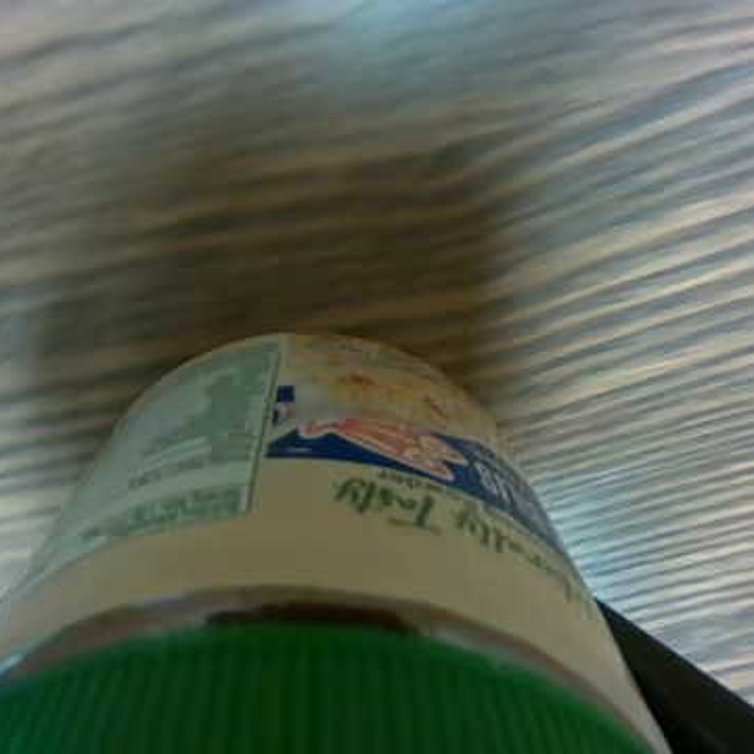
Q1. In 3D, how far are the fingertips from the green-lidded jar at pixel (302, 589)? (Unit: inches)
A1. My estimate: 1.9 inches.

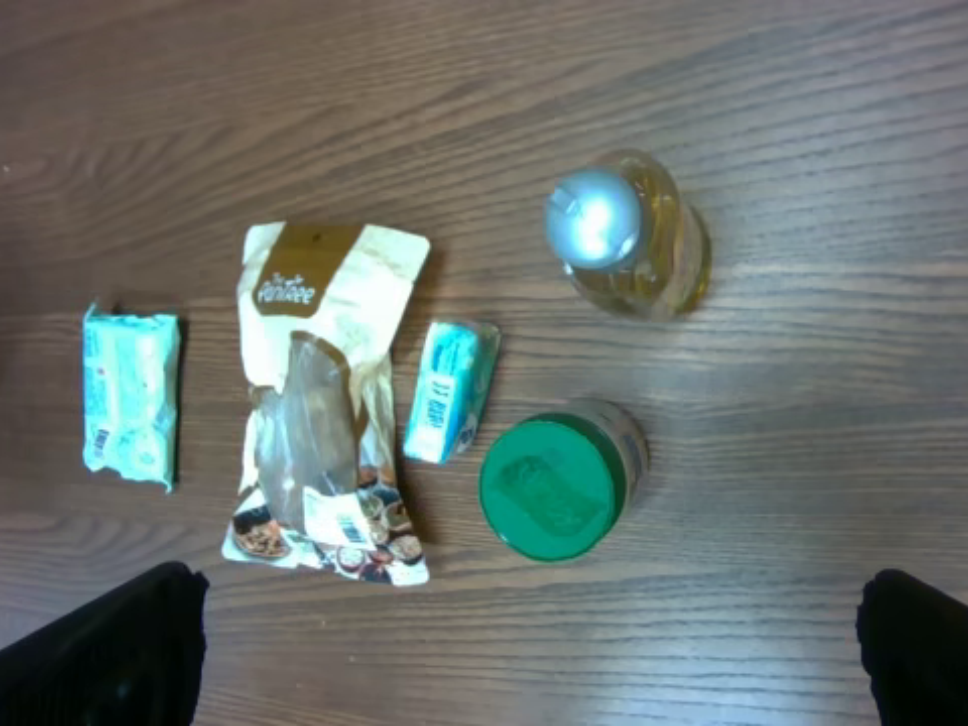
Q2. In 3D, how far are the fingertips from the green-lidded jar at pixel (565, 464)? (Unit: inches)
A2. My estimate: 7.8 inches.

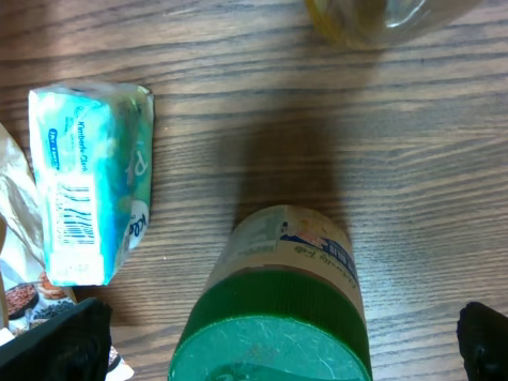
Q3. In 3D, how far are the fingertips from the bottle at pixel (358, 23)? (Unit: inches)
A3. My estimate: 4.7 inches.

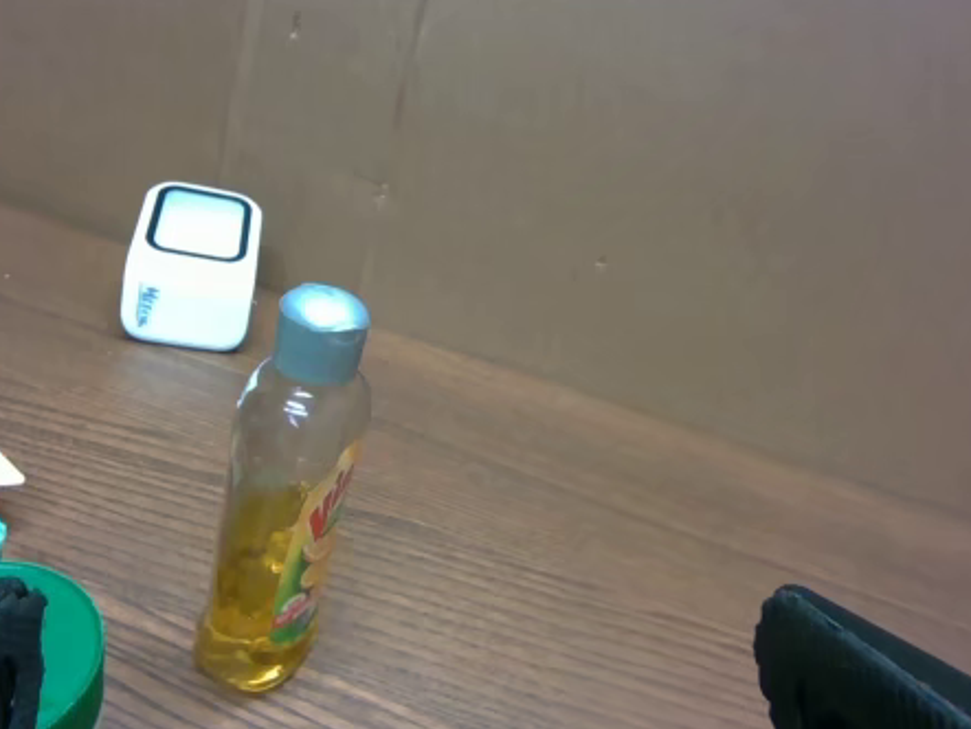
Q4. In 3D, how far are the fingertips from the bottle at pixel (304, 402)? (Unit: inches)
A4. My estimate: 5.9 inches.

